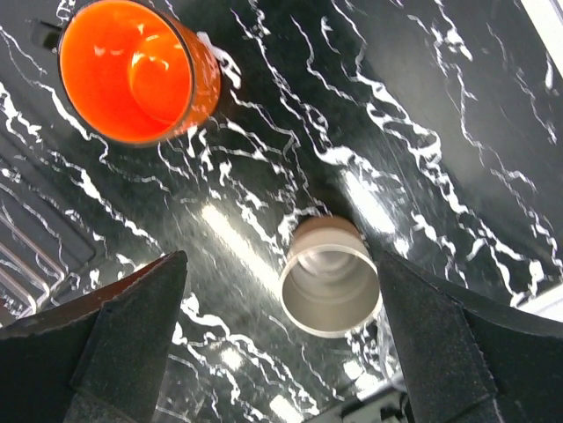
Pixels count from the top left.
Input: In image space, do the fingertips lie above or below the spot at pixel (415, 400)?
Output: The fingertips appear above the spot at pixel (415, 400) in the frame.
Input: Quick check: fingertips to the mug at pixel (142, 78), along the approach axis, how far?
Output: 19.6 centimeters more.
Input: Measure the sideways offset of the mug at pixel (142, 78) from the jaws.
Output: That's 11.9 centimeters left.
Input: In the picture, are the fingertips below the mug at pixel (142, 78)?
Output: Yes.
